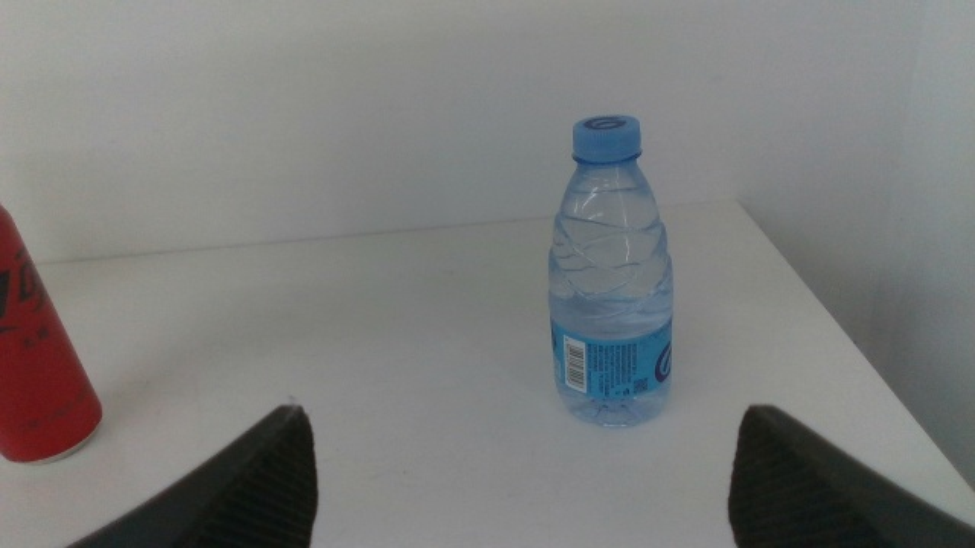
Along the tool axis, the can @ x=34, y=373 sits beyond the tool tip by 24.0 cm.
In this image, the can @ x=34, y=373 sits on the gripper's left.
